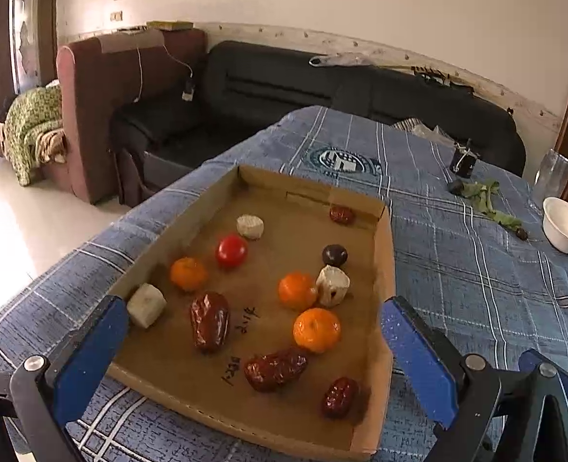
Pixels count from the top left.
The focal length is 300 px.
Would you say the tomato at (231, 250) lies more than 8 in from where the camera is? Yes.
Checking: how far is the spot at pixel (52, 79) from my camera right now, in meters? It's 2.195 m away.
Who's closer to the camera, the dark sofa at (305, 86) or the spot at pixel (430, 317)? Looks like the spot at pixel (430, 317).
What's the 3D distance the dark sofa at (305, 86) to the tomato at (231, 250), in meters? Roughly 1.340 m in a straight line.
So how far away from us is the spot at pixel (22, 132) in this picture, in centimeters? About 128.0 cm.
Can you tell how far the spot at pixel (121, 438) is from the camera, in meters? Close to 0.132 m.
